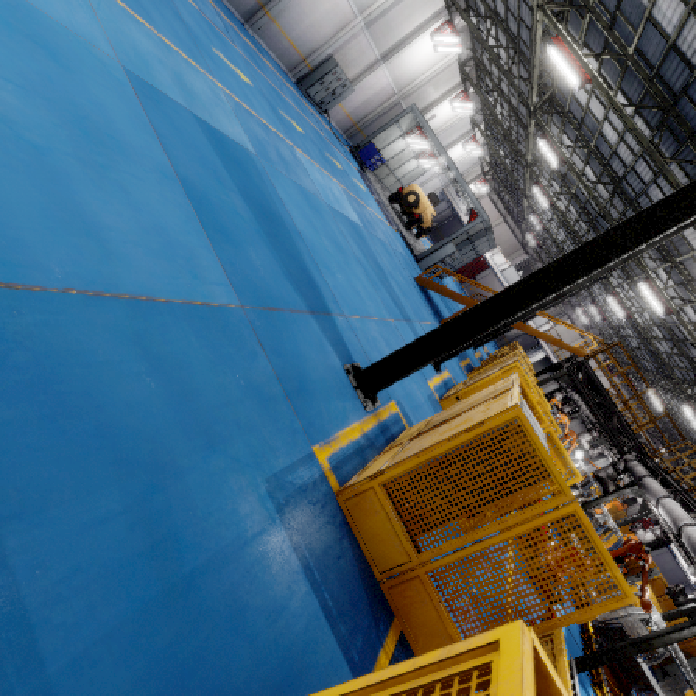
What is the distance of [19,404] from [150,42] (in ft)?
25.7

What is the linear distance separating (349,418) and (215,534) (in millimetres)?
3681

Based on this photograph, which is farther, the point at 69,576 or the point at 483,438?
the point at 483,438

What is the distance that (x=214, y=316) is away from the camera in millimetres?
5393

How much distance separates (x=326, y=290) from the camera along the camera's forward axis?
9.65 meters

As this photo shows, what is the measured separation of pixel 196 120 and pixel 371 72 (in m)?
20.6

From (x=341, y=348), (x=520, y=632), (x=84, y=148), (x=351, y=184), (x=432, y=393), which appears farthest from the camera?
(x=351, y=184)

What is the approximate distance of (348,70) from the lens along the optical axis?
80.8 ft

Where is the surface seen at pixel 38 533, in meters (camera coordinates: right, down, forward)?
(-1.65, 0.98, 2.67)

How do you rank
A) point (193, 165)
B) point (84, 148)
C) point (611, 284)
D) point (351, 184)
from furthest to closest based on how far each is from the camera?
point (611, 284)
point (351, 184)
point (193, 165)
point (84, 148)

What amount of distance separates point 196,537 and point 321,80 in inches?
956

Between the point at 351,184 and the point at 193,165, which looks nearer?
the point at 193,165

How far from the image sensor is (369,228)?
63.1 ft

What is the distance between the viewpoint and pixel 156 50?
8.19m

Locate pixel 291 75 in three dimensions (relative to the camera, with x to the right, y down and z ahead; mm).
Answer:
(-2694, -12978, 22578)

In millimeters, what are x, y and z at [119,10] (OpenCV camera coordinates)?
(-3774, -5565, 7608)

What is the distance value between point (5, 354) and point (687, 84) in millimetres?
15359

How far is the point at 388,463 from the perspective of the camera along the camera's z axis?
616 centimetres

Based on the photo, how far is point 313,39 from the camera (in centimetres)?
2140

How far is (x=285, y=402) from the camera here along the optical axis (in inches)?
231

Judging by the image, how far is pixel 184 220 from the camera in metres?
5.92

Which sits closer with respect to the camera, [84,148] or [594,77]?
[84,148]

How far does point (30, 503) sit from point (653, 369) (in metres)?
42.0
